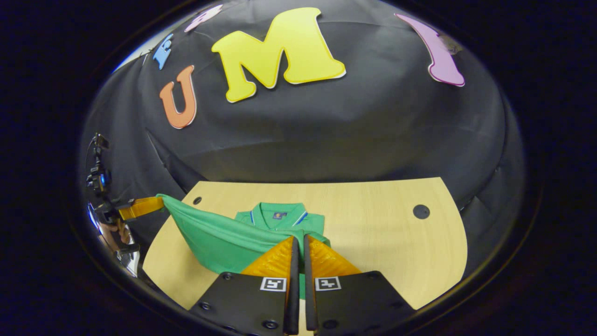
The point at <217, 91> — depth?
around 36.3 centimeters
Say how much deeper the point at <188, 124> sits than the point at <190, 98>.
around 8.2 centimeters
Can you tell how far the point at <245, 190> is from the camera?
around 56.7 centimeters
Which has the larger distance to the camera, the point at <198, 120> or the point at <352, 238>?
the point at <198, 120>
